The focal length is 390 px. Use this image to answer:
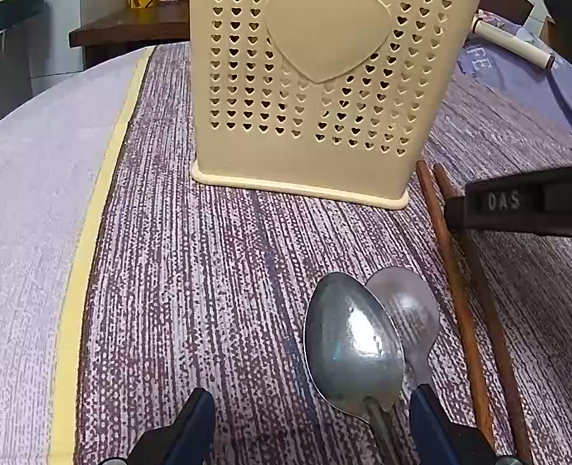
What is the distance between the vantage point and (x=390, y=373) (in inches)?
4.87

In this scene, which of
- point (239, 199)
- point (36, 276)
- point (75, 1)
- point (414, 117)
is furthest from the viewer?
point (75, 1)

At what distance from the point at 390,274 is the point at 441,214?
0.086 m

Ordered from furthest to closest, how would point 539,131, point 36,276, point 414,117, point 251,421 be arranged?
point 539,131 → point 414,117 → point 36,276 → point 251,421

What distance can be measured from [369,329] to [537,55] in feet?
2.551

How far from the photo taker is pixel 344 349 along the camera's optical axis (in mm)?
126

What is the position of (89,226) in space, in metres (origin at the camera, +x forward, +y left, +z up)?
(0.191, 0.106, 0.007)

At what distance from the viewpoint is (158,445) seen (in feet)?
0.257

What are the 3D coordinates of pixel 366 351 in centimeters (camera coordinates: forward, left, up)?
(12.5, -2.7, -4.0)

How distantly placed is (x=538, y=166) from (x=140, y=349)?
0.376m

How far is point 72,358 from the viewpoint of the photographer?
0.131 meters

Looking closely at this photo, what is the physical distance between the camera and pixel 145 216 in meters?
0.200

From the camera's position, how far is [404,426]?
4.86 inches

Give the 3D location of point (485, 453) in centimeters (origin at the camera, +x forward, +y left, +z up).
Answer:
(6.9, -4.5, -4.9)

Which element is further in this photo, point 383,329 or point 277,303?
point 277,303

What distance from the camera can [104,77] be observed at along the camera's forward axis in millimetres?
362

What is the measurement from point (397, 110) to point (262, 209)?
0.090 metres

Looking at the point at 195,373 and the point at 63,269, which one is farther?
the point at 63,269

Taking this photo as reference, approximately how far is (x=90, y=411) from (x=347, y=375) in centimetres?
9.4

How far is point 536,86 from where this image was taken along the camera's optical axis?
2.095 feet

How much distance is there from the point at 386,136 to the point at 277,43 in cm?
7.7

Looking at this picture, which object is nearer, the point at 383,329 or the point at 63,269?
the point at 383,329

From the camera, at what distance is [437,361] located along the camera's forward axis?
147 mm
